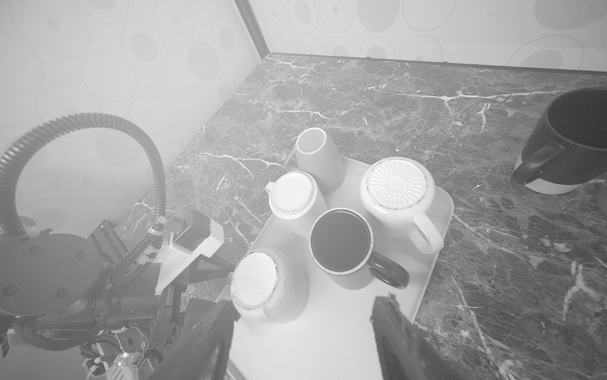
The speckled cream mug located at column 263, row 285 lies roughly 17.9 cm from the fingertips.
